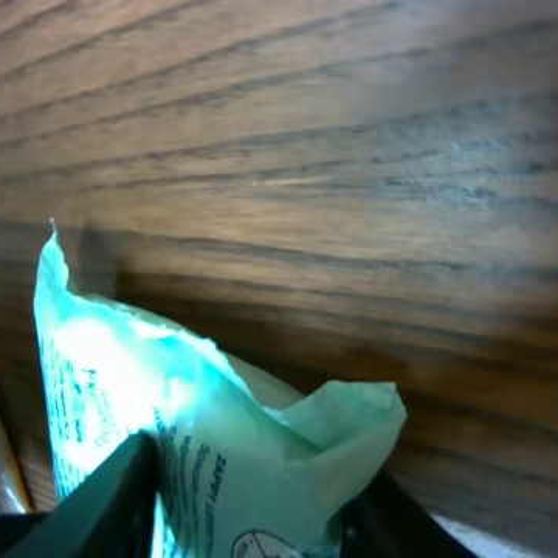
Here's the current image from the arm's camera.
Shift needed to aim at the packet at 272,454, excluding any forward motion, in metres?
0.004 m to the right; 0.019 m up
